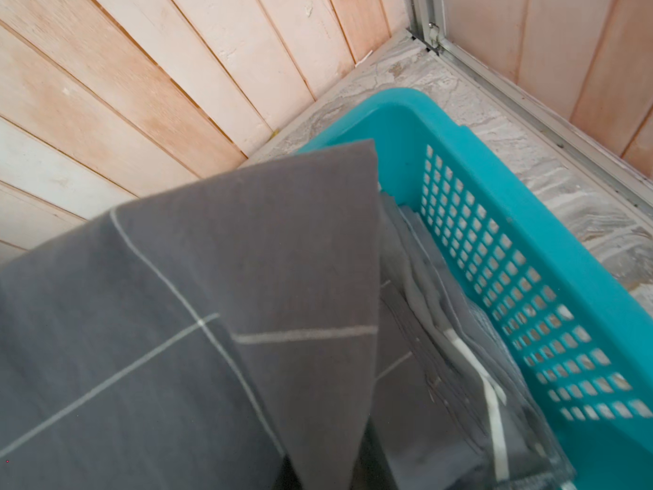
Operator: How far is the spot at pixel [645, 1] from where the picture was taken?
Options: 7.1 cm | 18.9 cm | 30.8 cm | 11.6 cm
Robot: 18.9 cm
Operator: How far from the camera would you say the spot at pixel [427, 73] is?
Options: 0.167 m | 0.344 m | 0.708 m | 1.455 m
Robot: 0.344 m
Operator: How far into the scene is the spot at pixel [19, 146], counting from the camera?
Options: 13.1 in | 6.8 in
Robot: 13.1 in
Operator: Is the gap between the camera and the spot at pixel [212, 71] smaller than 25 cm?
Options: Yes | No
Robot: No
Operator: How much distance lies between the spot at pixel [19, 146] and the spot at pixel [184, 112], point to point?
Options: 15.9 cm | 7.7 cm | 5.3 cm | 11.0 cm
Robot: 15.9 cm
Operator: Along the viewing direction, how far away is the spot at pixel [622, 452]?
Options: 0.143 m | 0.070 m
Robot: 0.143 m
